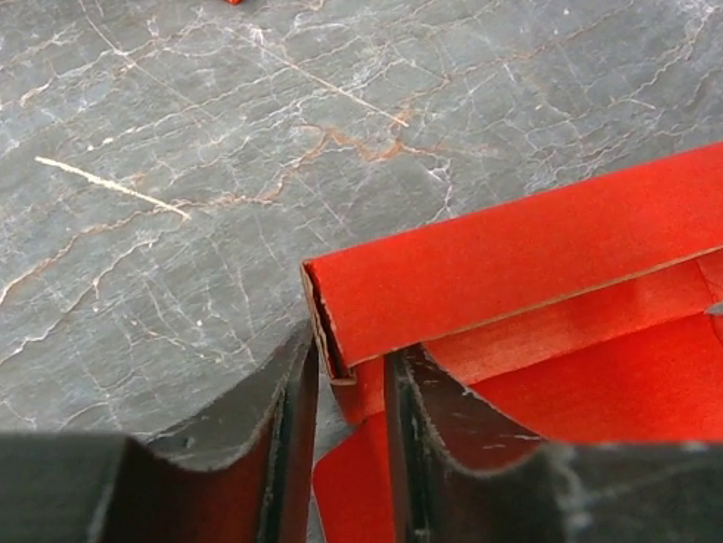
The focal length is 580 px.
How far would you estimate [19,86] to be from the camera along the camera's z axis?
0.235 metres

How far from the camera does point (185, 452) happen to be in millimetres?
71

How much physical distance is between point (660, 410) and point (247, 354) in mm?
130

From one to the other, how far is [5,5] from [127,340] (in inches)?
6.93

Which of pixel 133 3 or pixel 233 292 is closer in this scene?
pixel 233 292

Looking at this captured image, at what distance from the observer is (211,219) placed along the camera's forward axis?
0.684 ft

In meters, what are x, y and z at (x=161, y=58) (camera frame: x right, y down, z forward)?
(-0.084, -0.089, 0.239)

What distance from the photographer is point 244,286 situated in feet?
0.649

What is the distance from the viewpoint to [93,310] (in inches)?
7.71

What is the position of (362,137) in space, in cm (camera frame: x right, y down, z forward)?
(0.0, -5.1, 22.0)

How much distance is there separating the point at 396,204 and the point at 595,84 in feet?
0.317

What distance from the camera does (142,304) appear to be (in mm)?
196

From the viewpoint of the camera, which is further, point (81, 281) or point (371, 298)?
point (81, 281)

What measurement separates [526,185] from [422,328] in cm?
12.0

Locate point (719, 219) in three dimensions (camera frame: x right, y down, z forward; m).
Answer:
(0.074, -0.011, 0.118)

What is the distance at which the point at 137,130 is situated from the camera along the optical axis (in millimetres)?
225

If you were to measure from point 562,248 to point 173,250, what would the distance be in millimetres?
139

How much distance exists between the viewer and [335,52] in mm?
238

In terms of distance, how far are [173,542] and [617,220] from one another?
10.5 centimetres

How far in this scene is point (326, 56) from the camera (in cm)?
23.7

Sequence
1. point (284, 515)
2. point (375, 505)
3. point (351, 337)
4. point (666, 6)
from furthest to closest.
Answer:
point (666, 6) > point (375, 505) > point (351, 337) > point (284, 515)

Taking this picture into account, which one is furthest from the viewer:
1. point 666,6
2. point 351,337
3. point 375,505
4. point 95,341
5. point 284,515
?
point 666,6

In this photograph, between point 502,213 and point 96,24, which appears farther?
point 96,24
